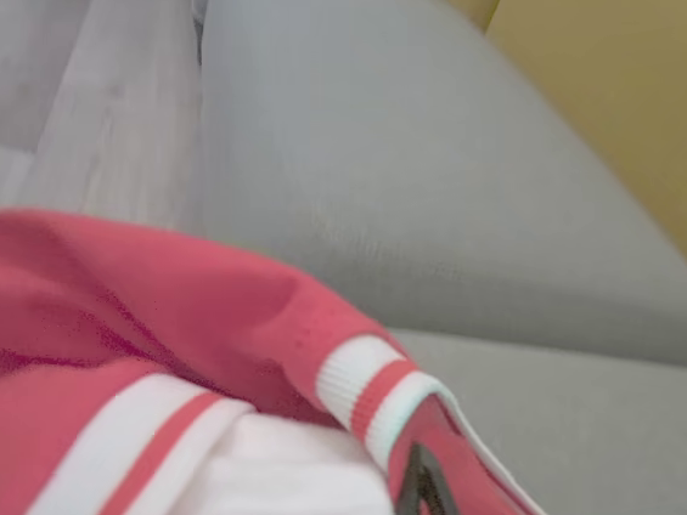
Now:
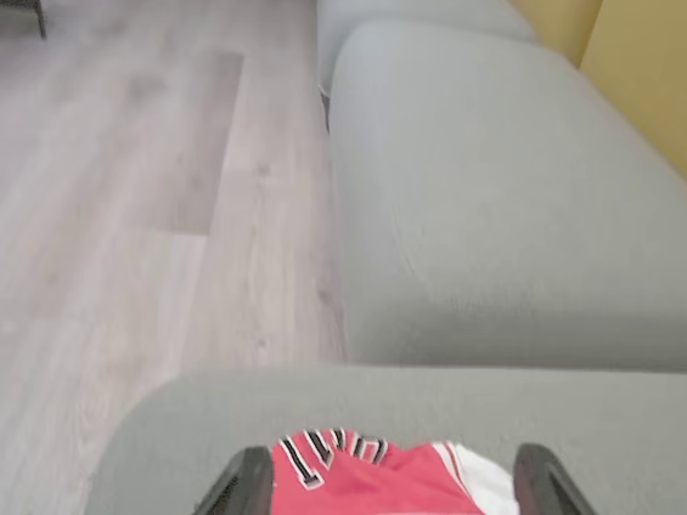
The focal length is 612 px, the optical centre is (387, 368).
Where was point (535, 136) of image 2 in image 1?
[448, 84]
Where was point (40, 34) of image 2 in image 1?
out of view
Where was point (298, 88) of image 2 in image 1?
[167, 12]
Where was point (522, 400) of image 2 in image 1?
[454, 373]
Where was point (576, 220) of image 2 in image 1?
[497, 176]
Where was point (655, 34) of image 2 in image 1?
[572, 4]
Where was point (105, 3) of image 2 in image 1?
out of view
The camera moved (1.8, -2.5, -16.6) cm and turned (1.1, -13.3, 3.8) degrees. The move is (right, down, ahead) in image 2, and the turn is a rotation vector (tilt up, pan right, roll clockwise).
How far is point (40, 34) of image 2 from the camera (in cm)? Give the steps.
Match in image 1: out of view, so can't triangulate
Depth ≈ 198.6 cm
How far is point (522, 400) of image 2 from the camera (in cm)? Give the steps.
Match in image 1: (454, 373)
Lens distortion: small
With the camera's turn undone = (454, 373) rotated by (-1.1, 13.3, -3.8) degrees = (605, 376)
Disparity in x = 605 − 522 = 83 px
Pixels from centre = 605 − 387 = 218 px
Depth = (focal length × move right − pixels from centre × move ahead) / disparity = (612 × 1.8 − 218 × (-16.6)) / 83 = (1101.6 − (-3618.8)) / 83 = 4720.4 / 83 = 56.9 cm
